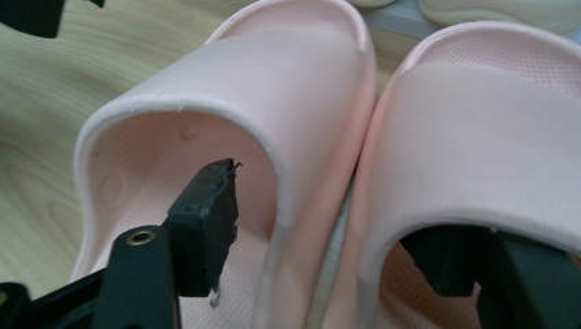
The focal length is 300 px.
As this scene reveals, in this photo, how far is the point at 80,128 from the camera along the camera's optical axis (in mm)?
194

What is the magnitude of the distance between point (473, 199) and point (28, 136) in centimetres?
25.4

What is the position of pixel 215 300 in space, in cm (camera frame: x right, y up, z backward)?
(-2.8, -5.2, -11.2)

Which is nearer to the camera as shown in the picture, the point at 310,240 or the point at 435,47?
the point at 310,240

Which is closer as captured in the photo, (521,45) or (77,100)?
(521,45)

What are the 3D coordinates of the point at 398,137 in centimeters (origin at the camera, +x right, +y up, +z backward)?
(3.5, 0.9, -9.7)

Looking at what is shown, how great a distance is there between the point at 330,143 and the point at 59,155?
18.0 cm

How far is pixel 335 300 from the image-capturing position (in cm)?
11.3

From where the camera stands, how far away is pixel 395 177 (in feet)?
0.28

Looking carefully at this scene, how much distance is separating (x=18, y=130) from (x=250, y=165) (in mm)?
173

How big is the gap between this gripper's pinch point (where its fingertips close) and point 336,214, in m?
0.02

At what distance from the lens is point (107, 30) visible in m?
0.24

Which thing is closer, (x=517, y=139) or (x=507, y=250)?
(x=507, y=250)

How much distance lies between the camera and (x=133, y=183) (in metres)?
0.13

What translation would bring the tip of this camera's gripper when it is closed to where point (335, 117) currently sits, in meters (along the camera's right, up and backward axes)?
(0.007, 0.023, 0.009)

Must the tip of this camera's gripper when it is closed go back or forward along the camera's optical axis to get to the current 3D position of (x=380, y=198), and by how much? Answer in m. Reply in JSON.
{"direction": "back", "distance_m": 0.028}

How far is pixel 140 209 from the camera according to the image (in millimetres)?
124

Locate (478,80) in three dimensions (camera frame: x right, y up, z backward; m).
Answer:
(0.073, 0.032, -0.113)

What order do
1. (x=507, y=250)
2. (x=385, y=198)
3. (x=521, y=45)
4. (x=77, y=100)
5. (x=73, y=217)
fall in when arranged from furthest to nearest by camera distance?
1. (x=77, y=100)
2. (x=73, y=217)
3. (x=521, y=45)
4. (x=385, y=198)
5. (x=507, y=250)

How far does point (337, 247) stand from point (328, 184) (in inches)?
1.61

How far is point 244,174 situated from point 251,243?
0.04 m

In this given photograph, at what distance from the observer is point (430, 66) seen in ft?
0.43

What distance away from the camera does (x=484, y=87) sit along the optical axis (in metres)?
0.11

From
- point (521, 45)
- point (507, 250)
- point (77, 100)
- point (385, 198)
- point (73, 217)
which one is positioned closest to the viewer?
point (507, 250)

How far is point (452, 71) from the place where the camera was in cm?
12.1

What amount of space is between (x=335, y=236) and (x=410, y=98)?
2.56 inches

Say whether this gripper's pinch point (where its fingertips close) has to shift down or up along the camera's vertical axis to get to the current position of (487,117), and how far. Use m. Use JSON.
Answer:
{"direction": "up", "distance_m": 0.021}
